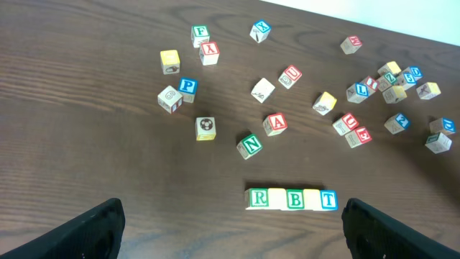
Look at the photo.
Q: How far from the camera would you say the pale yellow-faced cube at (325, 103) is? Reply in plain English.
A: 18 in or so.
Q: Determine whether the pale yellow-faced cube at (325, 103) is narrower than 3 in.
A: Yes
